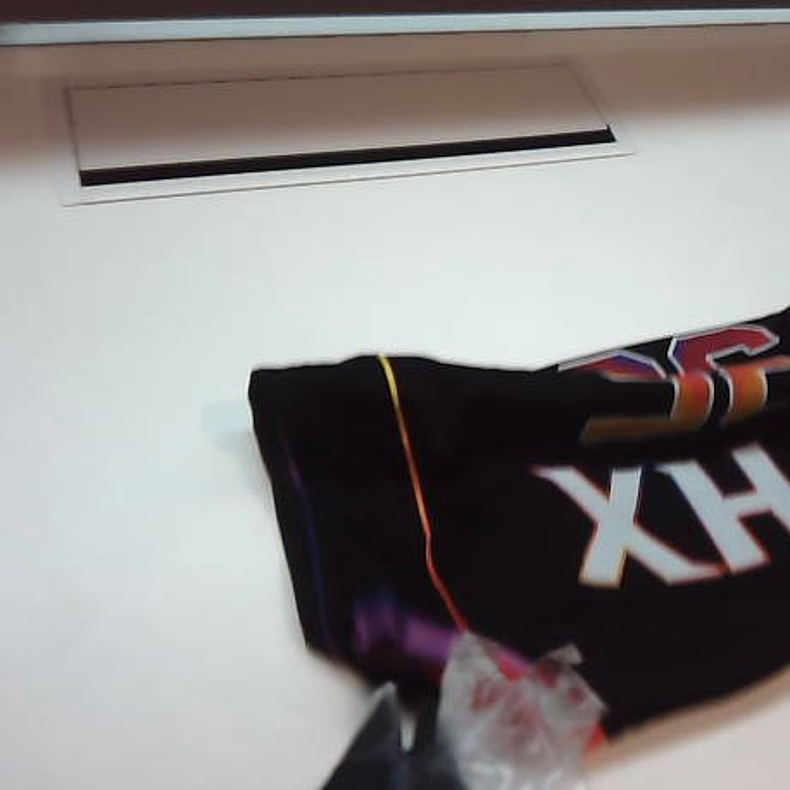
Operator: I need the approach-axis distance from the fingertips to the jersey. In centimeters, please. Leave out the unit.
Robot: 28.0
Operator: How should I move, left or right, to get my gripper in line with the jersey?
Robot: right
